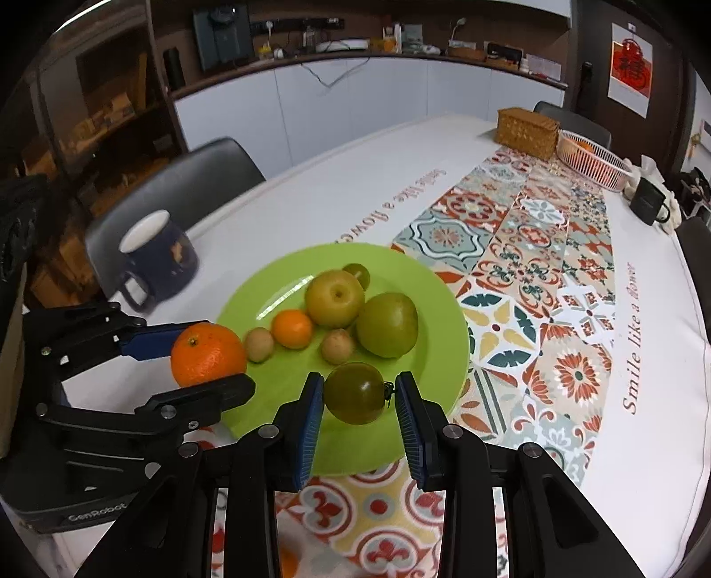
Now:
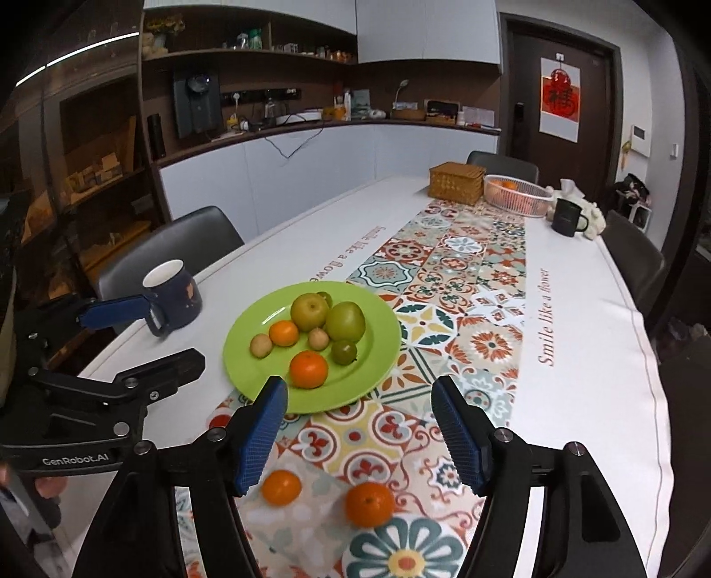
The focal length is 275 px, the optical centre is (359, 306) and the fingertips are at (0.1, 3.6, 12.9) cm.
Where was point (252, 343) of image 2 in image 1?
[247, 340]
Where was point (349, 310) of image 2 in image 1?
[396, 308]
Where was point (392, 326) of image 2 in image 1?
[457, 330]
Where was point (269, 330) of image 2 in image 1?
[272, 323]
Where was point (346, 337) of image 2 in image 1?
[387, 351]
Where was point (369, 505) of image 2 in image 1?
out of view
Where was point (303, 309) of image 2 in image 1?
[324, 298]
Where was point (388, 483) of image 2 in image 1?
[411, 572]
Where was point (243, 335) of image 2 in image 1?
[238, 322]
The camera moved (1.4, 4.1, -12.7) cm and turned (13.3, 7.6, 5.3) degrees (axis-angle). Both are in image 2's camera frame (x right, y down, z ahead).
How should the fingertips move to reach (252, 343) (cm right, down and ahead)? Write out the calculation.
Same point in image 1: (247, 340)
Lens distortion: small
Without the rotation = (247, 340) rotated by (-13.3, -7.6, -5.3) degrees = (200, 427)
Shift in y = 427 - 343 = 84 px
Pixels from centre = 427 - 306 = 121 px
Depth = (focal length * move down - pixels from centre * move ahead) / shift = (275 * 4.1 - 121 * (-12.7)) / 84 = (1127.5 - (-1536.7)) / 84 = 2664.2 / 84 = 31.7 cm
Right of the camera ≈ -13.2 cm
Down from the camera ≈ 4.6 cm
Offset = (right, down, depth) - fingertips = (-13.2, 4.6, 31.7) - (0.1, 3.6, 12.9) = (-13.3, 1.0, 18.8) cm
Would the fingertips close on that exact spot? no
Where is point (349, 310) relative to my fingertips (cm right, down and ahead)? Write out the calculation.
Same point in image 1: (396, 308)
Lens distortion: small
Without the rotation = (396, 308) rotated by (-13.3, -7.6, -5.3) degrees = (363, 371)
Shift in y = 371 - 310 = 61 px
Pixels from centre = 371 - 306 = 65 px
Depth = (focal length * move down - pixels from centre * move ahead) / shift = (275 * 4.1 - 65 * (-12.7)) / 61 = (1127.5 - (-825.5)) / 61 = 1953 / 61 = 32.0 cm
Right of the camera = (x - centre x) * depth / focal length = (349 - 359) * 32.0 / 275 = -1.2 cm
Down from the camera = (y - centre y) * depth / focal length = (310 - 306) * 32.0 / 275 = 0.5 cm
Offset = (right, down, depth) - fingertips = (-1.2, 0.5, 32.0) - (0.1, 3.6, 12.9) = (-1.3, -3.1, 19.1) cm
Would the fingertips close on that exact spot? no
